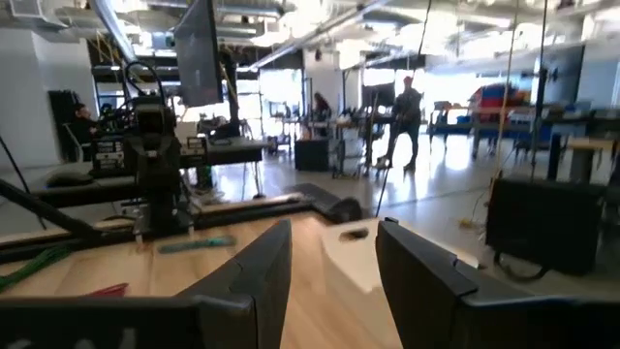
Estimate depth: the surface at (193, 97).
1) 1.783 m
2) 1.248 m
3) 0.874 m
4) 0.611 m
2
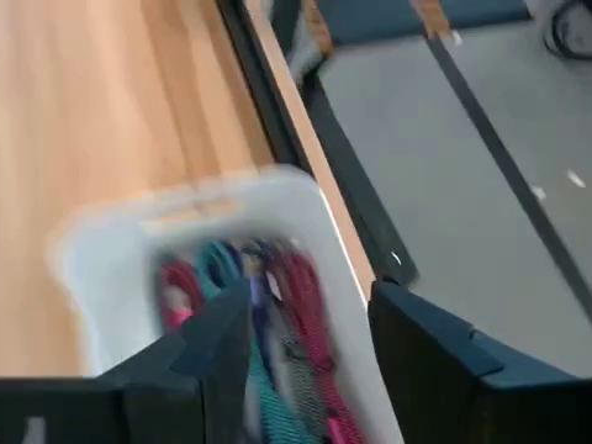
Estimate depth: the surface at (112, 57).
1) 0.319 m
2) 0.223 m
1
